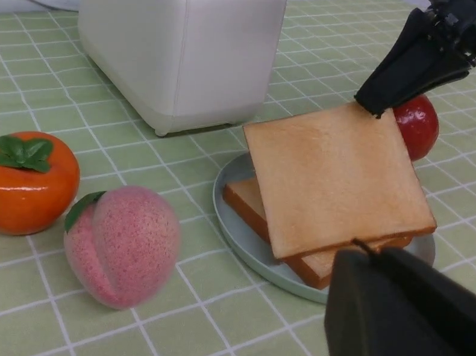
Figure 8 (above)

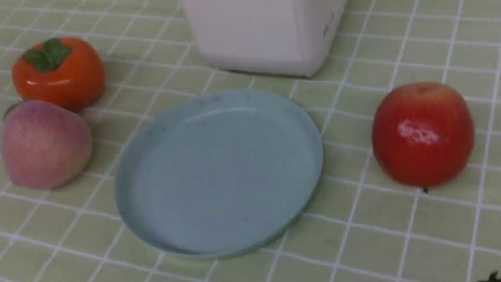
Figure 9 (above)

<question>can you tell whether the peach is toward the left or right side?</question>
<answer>left</answer>
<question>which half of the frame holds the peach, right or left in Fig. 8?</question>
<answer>left</answer>
